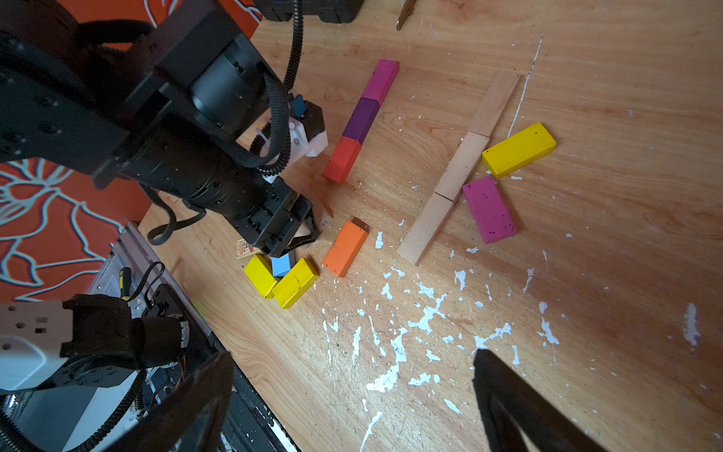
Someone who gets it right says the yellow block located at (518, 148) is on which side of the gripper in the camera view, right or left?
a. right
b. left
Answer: a
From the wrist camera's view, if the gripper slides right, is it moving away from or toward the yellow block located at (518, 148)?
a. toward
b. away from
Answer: a
